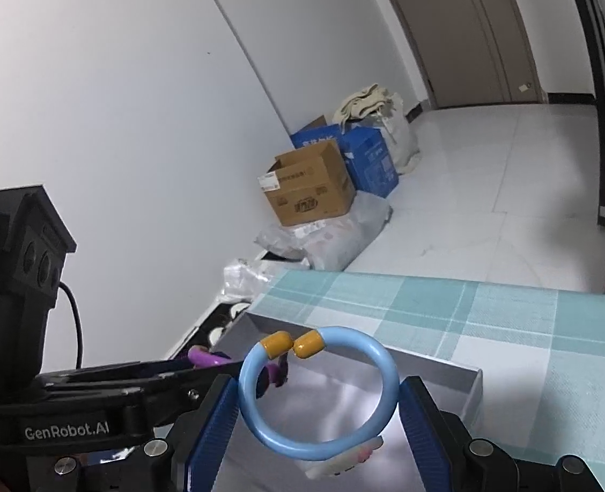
Can you measure the spot at (515, 257) to the spot at (275, 141) (mm)?
=> ~953 mm
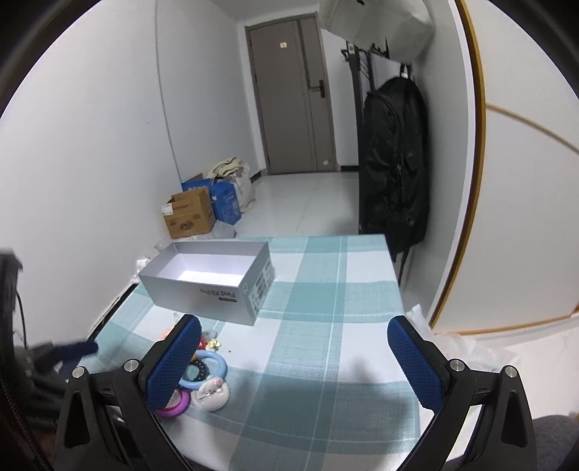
Can you measure the spot at (400, 168) to the spot at (308, 120) (mm)?
=> ~2157 mm
